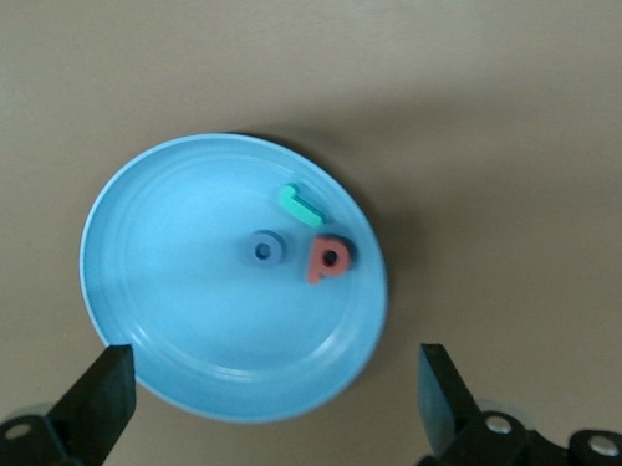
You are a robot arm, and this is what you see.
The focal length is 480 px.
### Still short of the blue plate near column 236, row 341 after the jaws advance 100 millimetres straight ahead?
yep

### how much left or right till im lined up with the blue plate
Estimate: 39 millimetres to the left.

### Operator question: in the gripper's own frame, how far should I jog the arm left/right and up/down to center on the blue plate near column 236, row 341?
Go 39 millimetres to the left and 67 millimetres down.

